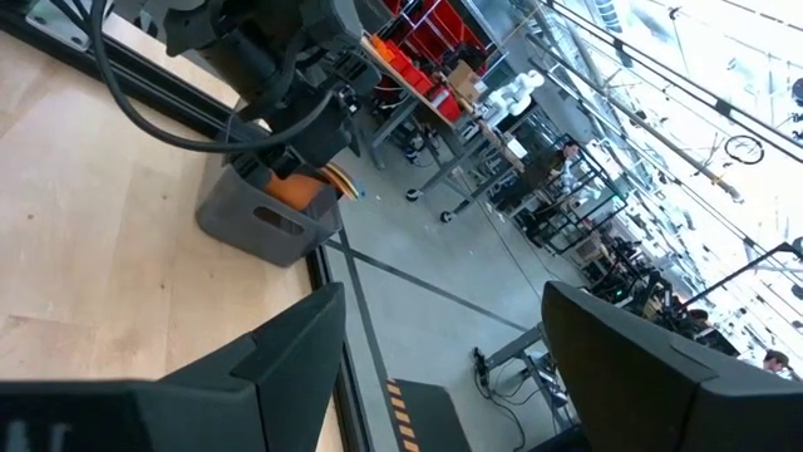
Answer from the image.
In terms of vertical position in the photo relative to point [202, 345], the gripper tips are further up.
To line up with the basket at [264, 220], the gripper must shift left.
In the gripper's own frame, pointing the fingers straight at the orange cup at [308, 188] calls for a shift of 118 millimetres to the left and 63 millimetres down.
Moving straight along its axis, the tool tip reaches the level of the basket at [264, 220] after 291 millimetres.
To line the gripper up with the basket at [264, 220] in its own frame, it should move 152 millimetres to the left and 81 millimetres down.
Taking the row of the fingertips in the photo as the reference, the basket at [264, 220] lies above it.
